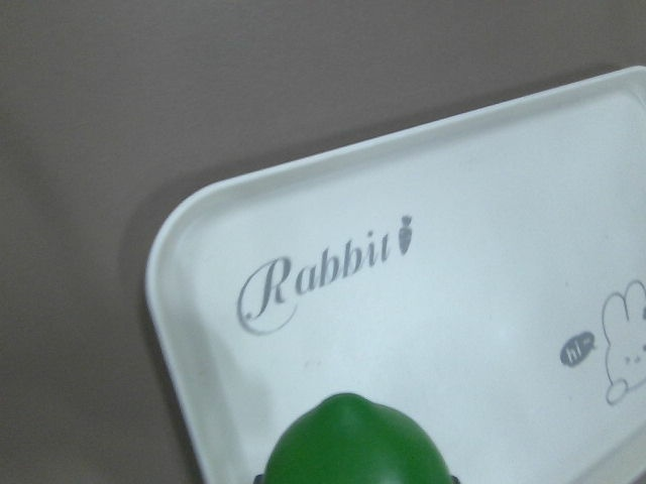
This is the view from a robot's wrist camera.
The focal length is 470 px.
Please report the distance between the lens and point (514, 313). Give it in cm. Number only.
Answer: 24.4
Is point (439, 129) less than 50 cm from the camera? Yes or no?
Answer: yes
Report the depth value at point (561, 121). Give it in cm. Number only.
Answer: 25.3
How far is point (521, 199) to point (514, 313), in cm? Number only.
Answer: 5.9
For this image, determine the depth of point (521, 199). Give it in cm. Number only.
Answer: 24.4
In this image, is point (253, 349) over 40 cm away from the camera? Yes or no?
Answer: no
